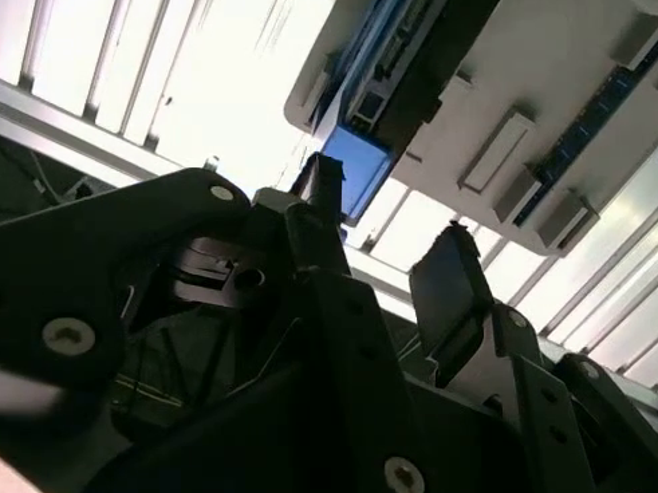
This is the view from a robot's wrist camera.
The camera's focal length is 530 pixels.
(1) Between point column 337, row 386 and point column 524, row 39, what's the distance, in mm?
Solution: About 281 millimeters, straight-line.
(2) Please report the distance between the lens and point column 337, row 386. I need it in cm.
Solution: Depth: 7 centimeters.
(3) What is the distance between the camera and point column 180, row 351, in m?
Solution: Roughly 1.44 meters from the viewpoint.
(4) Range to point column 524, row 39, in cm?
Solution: Close to 29 centimeters.
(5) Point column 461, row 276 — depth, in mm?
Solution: 133 millimeters or so.
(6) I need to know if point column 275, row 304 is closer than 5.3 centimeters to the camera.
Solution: No
